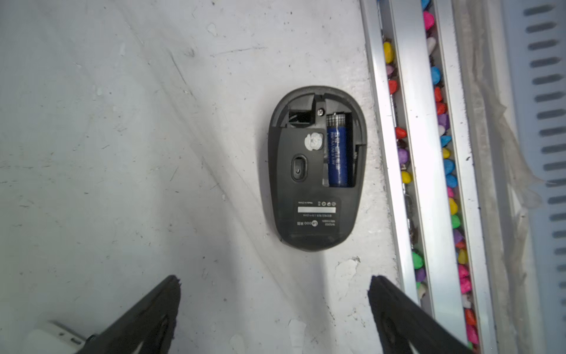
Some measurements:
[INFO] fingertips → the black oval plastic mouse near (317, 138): 7.8 centimetres
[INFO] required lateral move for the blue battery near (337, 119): right
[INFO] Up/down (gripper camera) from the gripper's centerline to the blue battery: up
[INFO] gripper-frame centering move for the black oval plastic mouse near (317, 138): right 2.3 centimetres, up 5.2 centimetres
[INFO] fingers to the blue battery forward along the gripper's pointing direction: 6.1 centimetres
